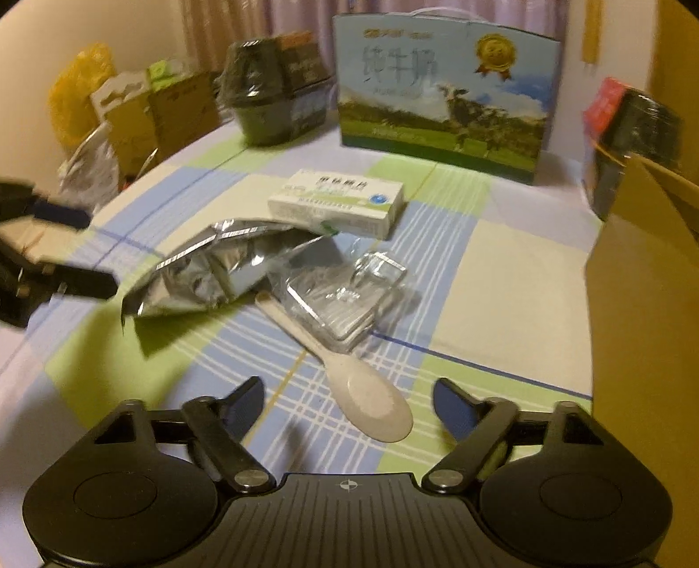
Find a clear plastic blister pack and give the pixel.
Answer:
(345, 298)

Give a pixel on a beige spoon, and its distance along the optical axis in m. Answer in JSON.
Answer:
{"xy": [349, 378], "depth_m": 0.183}

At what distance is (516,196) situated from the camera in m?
0.346

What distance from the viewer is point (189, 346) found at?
22.0cm

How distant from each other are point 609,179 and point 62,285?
1.585 feet

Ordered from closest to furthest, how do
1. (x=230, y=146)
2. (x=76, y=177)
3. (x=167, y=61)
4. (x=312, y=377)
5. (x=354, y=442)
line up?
1. (x=354, y=442)
2. (x=312, y=377)
3. (x=230, y=146)
4. (x=76, y=177)
5. (x=167, y=61)

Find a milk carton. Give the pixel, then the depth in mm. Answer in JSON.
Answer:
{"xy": [442, 99], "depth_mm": 343}

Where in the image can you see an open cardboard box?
[650, 281]

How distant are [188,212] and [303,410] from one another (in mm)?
283

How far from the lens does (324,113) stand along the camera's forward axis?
0.510 meters

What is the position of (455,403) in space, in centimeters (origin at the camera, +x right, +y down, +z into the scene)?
(3.7, 4.1, 10.7)

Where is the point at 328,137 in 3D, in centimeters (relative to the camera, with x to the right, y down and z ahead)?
(-3.1, -22.6, 47.8)

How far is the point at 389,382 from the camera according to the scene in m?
0.186

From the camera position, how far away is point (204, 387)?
0.643 feet

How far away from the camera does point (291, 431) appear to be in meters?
0.176

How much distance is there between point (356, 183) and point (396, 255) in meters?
0.092

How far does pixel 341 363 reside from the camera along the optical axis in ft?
0.627

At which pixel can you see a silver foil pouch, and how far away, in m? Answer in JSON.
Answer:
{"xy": [225, 267], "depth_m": 0.226}

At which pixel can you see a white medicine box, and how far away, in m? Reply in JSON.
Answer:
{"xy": [338, 203], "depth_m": 0.294}

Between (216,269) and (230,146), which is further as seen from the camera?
(230,146)

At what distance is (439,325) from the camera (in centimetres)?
22.6

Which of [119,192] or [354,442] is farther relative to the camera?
[119,192]

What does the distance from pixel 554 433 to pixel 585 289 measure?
9.47 inches
